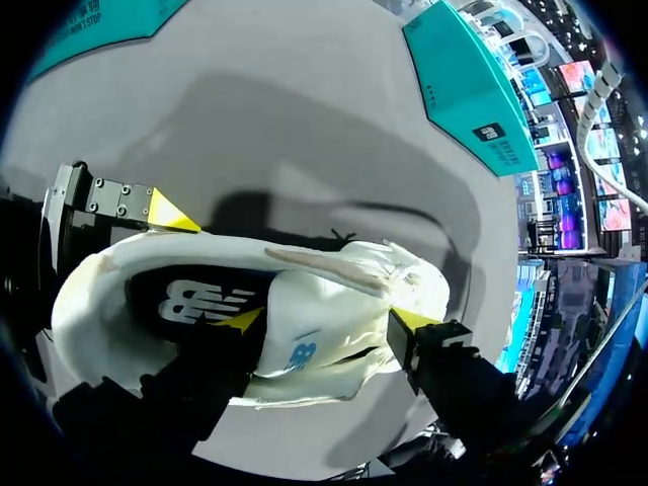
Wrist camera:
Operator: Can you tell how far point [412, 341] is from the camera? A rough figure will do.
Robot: about 0.08 m
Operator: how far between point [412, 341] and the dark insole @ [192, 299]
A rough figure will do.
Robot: about 0.12 m
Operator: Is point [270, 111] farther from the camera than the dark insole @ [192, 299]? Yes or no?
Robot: yes
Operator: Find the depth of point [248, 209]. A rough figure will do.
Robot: about 0.16 m
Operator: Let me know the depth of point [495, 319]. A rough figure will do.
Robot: about 0.42 m
